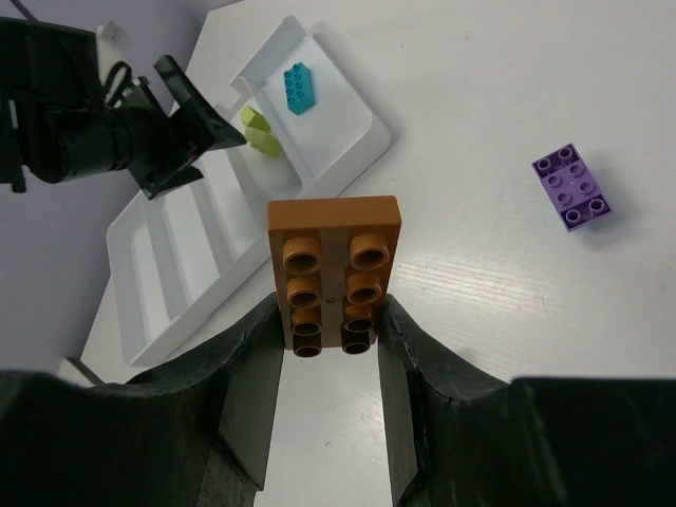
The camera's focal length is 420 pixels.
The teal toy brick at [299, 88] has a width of 1.4 in.
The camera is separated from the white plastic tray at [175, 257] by 24.7 in.
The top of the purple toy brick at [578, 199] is 1.6 in above the table.
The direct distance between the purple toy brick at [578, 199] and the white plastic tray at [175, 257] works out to 21.3 in.
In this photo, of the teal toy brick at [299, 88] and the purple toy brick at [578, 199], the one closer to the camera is the purple toy brick.
